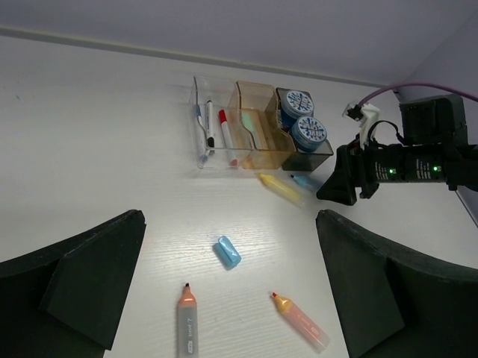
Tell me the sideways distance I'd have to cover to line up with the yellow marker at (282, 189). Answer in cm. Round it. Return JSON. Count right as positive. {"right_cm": 8}
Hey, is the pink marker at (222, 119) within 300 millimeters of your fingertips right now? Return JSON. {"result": false}
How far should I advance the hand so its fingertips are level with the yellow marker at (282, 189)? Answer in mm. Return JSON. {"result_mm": 238}
